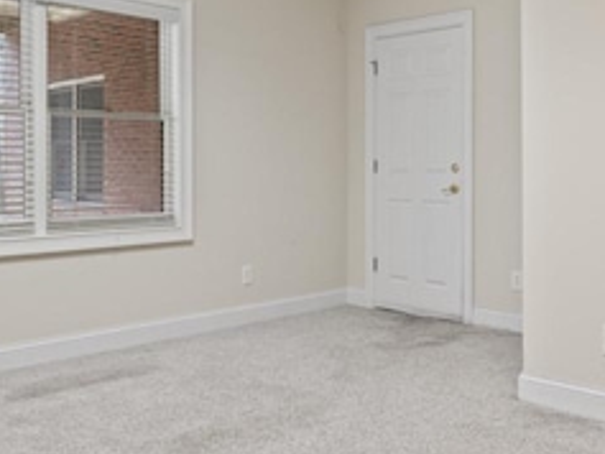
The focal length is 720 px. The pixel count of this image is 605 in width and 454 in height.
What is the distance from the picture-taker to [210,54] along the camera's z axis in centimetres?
495

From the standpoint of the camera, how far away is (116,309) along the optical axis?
4650mm

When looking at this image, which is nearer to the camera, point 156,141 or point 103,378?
point 103,378

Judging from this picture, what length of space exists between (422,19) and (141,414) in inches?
131

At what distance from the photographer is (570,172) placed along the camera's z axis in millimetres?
3102

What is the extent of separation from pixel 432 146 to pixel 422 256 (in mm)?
817

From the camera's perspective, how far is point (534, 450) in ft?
9.05

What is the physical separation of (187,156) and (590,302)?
2.82 metres

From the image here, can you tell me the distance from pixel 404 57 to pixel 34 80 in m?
2.53

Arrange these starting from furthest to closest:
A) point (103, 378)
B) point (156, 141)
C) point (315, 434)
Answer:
point (156, 141)
point (103, 378)
point (315, 434)

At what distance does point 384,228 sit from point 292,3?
1.84 m

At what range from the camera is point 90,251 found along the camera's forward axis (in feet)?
14.9

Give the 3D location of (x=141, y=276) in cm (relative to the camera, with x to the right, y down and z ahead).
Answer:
(-97, 30, 473)

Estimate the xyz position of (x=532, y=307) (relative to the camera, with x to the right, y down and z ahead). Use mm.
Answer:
(1104, 378, 3305)

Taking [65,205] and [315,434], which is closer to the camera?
[315,434]

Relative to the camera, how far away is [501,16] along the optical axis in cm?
463

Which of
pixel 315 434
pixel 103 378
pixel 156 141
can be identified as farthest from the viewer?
pixel 156 141

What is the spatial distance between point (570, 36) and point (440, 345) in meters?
2.12

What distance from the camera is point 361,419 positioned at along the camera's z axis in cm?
320

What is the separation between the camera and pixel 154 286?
479cm

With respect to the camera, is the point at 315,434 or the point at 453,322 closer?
the point at 315,434

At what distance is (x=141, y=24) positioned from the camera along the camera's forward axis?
476 centimetres

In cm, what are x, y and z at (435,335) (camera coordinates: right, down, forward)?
(90, 71, 469)
